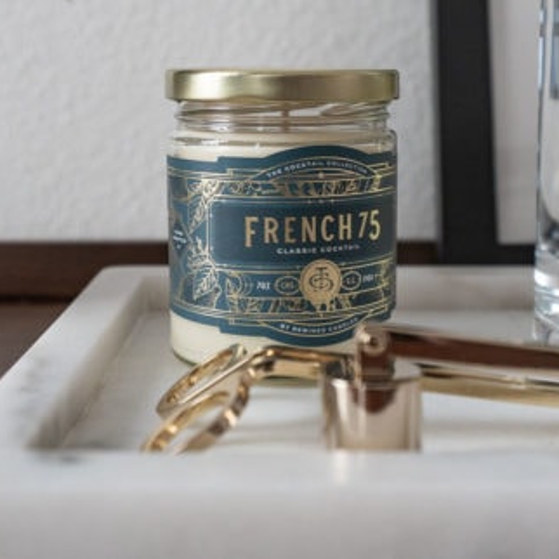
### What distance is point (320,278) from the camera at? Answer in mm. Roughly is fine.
489

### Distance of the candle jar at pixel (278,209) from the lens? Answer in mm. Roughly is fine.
480

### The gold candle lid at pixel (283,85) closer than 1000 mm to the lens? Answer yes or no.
Yes.

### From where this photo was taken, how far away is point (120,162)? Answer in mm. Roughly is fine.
660

